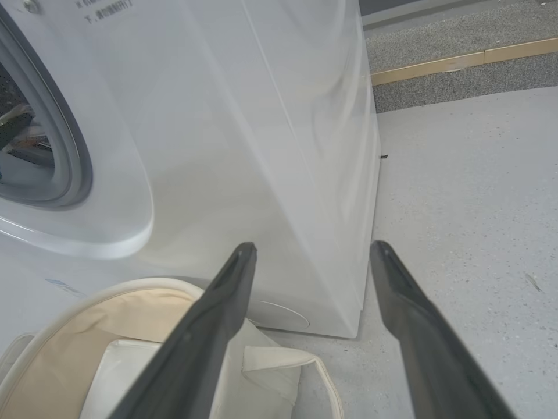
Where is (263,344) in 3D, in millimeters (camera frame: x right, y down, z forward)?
(-18, 155, 334)

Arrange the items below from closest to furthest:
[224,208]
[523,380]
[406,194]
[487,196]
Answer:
[224,208] < [523,380] < [487,196] < [406,194]

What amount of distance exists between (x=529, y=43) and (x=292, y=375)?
828mm

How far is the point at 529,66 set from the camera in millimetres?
597

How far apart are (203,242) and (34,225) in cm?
30.3

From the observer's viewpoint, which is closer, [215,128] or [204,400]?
[204,400]

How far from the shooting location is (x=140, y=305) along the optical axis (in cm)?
38.7

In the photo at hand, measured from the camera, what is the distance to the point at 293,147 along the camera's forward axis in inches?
8.43

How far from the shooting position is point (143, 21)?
0.132 m

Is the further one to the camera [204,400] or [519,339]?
[519,339]

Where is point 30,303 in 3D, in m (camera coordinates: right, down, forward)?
(-0.660, 0.250, 0.819)

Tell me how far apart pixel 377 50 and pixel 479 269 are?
25.78 inches

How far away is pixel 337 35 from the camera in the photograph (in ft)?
1.097

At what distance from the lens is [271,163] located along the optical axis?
18.9cm

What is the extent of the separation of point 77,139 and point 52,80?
5.3 centimetres

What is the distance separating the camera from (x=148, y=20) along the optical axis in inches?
5.17

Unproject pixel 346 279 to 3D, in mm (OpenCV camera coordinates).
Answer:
(79, 82, 332)

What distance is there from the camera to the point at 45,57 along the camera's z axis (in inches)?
7.54

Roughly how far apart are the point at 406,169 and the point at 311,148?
0.446 m

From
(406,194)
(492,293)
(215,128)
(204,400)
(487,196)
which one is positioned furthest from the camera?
(406,194)

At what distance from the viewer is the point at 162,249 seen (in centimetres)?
31.7

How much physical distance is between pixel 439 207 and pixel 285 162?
43.1cm

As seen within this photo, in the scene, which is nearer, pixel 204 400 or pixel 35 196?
pixel 204 400
